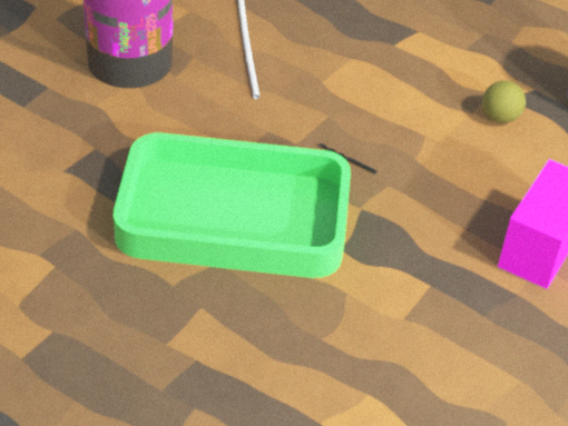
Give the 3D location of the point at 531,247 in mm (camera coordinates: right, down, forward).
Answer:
(215, 30, 1083)

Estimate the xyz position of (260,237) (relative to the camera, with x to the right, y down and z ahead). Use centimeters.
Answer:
(-2.2, 2.2, 112.5)

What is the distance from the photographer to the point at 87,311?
105.9 cm

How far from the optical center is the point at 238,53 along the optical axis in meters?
1.31

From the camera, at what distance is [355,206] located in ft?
3.81

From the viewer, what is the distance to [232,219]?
1.14 metres

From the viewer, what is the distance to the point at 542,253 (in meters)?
1.08

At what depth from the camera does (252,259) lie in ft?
3.57

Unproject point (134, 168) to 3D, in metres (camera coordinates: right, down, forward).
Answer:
(-0.137, -0.041, 1.136)

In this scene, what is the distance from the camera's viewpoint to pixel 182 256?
1.09 m

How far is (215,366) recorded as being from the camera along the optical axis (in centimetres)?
102.8

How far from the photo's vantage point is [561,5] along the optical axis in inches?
55.00
